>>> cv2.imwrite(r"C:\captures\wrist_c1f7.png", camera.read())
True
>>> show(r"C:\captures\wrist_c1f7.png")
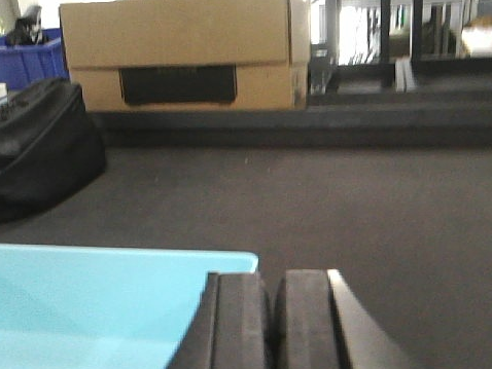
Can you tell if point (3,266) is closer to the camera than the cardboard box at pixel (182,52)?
yep
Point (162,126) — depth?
103.3 centimetres
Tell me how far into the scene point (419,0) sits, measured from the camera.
172.0 centimetres
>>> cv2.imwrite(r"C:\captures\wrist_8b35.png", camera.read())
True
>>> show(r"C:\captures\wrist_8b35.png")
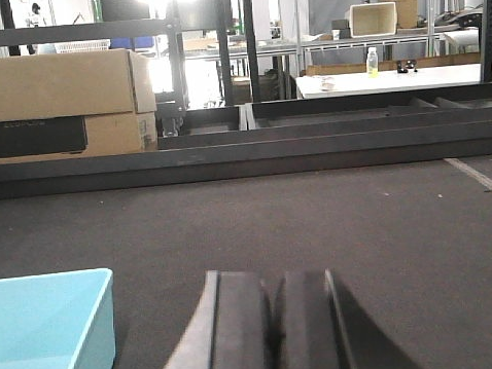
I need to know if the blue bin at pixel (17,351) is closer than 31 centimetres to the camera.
nope
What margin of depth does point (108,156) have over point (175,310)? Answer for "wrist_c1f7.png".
55.7 centimetres
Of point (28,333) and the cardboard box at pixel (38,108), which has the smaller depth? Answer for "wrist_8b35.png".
point (28,333)
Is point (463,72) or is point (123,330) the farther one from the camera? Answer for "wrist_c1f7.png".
point (463,72)
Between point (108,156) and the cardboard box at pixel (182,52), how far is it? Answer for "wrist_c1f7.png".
26.0 centimetres
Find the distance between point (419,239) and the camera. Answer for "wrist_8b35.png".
75.3 centimetres
